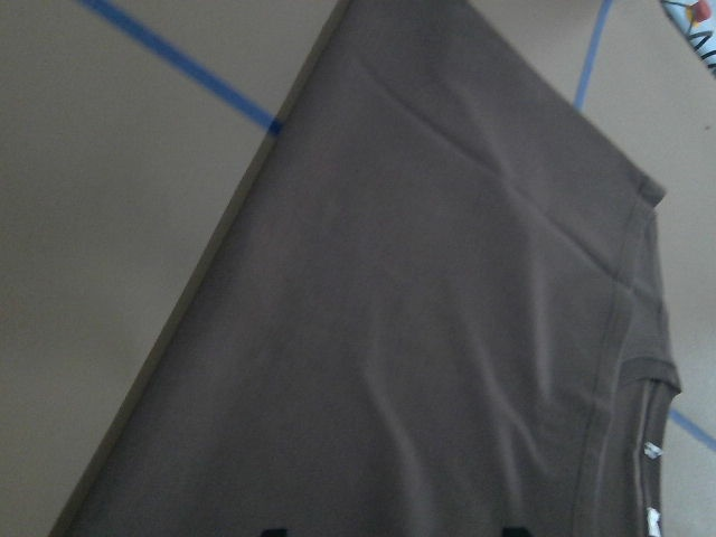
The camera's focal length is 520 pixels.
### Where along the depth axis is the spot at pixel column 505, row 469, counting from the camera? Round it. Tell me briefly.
Depth: 33 cm.

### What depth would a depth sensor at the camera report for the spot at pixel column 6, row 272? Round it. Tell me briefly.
It's roughly 21 cm from the lens.

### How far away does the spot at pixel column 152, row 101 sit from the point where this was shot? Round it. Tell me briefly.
I'd estimate 25 cm.

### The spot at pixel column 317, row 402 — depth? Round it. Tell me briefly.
27 cm or so.

